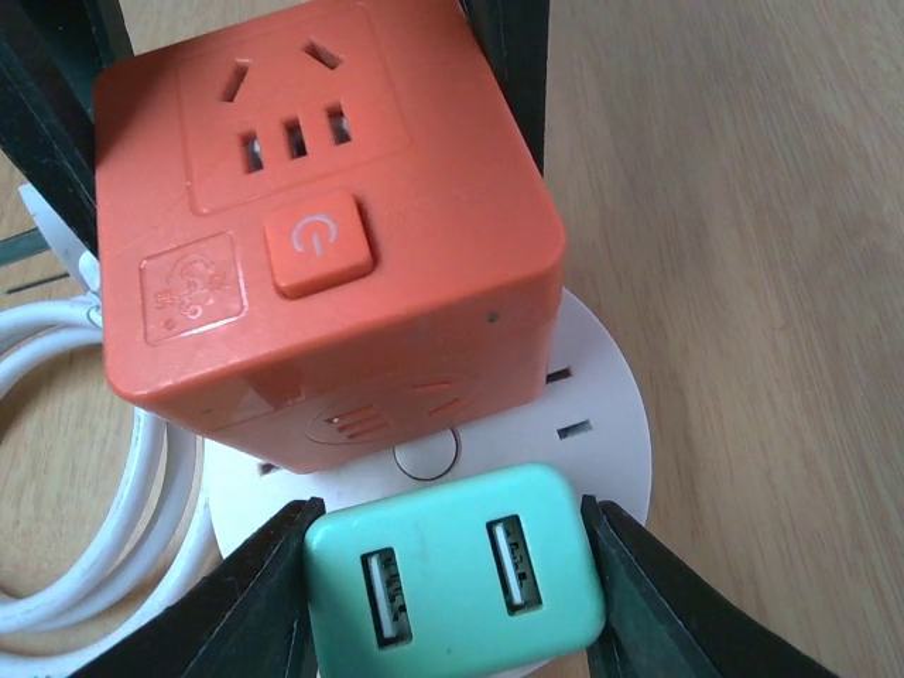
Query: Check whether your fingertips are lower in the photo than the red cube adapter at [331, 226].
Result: Yes.
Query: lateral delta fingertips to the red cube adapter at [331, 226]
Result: Roughly 0.015 m left for the red cube adapter at [331, 226].
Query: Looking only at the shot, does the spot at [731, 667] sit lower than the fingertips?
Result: Yes.
